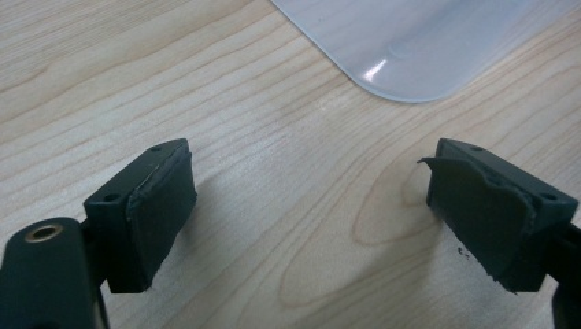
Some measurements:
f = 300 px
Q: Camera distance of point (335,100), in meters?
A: Roughly 0.120 meters from the viewpoint.
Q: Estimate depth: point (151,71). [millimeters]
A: Somewhere near 125 millimeters.
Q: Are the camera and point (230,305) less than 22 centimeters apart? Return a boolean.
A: True
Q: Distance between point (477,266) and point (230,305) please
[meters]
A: approx 0.079 meters
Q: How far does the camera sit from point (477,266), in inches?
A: That's 3.7 inches.
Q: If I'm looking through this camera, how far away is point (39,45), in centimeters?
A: Around 13.1 centimeters.
